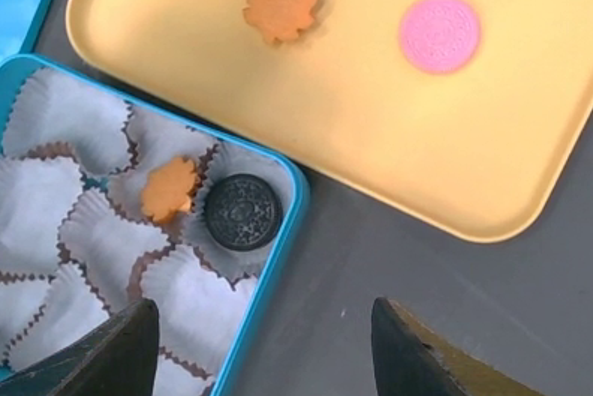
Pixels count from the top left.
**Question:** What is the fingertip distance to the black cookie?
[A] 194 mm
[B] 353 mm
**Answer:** A

